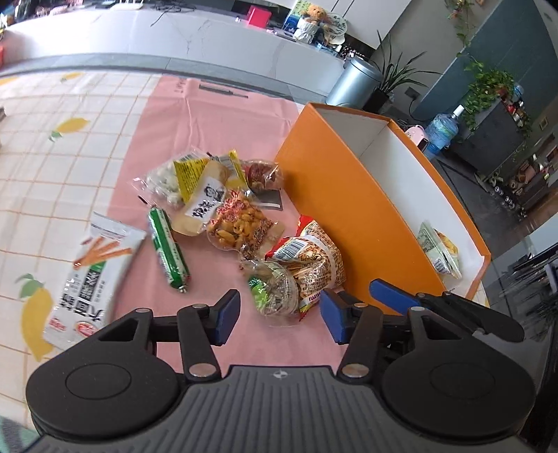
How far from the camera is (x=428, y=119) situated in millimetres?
2237

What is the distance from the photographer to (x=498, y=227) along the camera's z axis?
219.1 cm

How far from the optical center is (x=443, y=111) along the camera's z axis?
2126 mm

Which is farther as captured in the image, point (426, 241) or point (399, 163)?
point (399, 163)

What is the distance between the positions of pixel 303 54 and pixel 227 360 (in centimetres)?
176.7

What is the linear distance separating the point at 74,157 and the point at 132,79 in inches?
8.96

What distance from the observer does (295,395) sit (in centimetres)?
5.1

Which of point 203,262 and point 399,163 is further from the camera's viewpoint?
point 399,163

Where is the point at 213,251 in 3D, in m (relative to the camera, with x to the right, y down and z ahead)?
(-0.068, 0.019, 0.261)

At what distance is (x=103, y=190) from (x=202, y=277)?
0.15m

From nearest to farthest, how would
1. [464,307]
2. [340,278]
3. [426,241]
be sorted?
1. [464,307]
2. [340,278]
3. [426,241]

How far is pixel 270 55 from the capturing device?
4.527 ft

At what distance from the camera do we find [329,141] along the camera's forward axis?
0.899 ft

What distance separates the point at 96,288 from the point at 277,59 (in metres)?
1.71

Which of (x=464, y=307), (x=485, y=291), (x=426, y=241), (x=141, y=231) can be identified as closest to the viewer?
(x=464, y=307)

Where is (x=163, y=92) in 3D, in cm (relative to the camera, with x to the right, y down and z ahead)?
(-20.3, -24.5, 37.0)

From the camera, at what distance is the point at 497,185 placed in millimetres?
3027

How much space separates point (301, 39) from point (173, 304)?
5.958 ft

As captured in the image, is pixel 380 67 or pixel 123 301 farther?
pixel 380 67

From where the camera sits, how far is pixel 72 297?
0.17 m

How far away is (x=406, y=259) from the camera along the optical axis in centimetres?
23.2

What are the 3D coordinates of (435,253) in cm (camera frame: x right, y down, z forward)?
(23.1, 2.9, 33.6)

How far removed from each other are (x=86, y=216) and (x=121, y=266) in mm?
79
